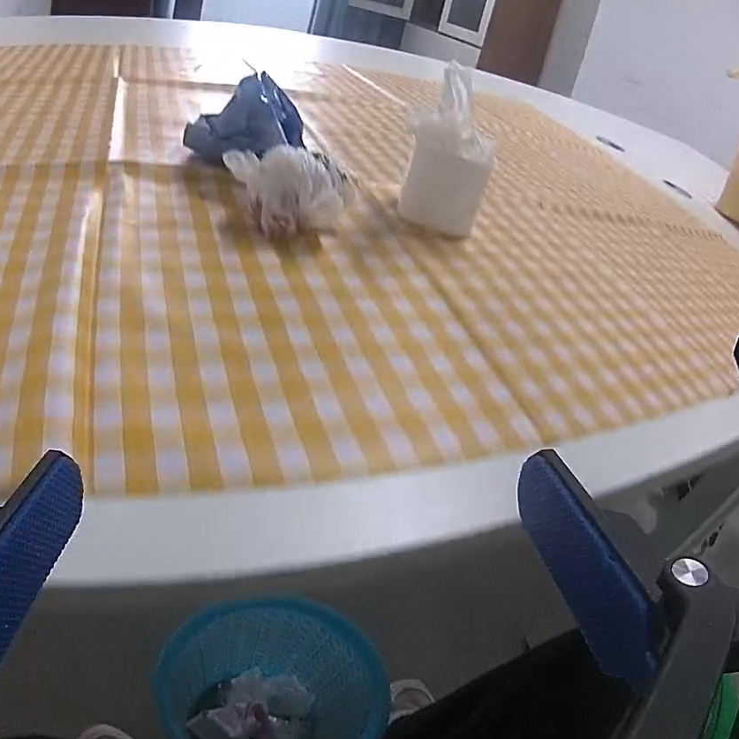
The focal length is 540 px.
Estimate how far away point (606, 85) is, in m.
2.239
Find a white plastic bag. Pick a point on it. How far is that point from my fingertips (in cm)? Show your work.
Where the fingertips would meet: at (295, 450), depth ≈ 13.1 cm
White plastic bag: at (298, 188), depth ≈ 30.3 cm
Ahead = object depth - fingertip depth = 30.3 - 13.1 = 17.2 cm
Right of the fingertips ≈ 0.1 cm
Down from the fingertips ≈ -10.3 cm
Total distance = √(ahead² + right² + down²) = √(17.2² + 0.1² + (-10.3)²) = 20.0 cm
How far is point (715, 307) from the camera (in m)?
0.392
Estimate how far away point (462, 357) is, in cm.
25.7
